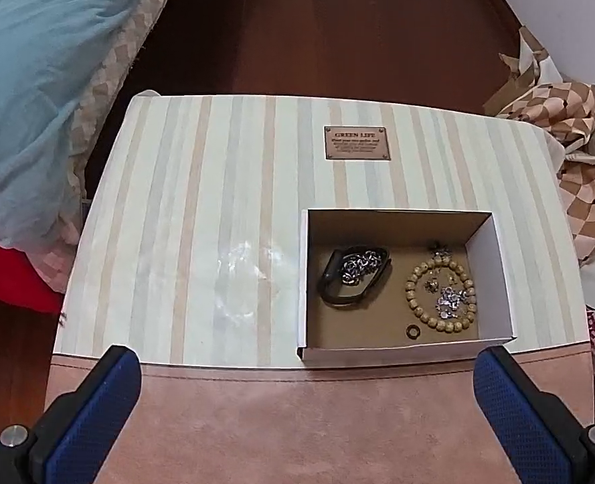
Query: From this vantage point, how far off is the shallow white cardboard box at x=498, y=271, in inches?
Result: Roughly 13.1 in.
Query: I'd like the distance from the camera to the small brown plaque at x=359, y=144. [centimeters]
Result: Roughly 46.6 cm.
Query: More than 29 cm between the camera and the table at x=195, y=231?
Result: Yes.
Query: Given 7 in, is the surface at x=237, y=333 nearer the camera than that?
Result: No.
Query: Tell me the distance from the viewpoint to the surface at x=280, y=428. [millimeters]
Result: Roughly 339 mm.
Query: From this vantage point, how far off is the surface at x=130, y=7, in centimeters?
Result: Roughly 55.7 cm.
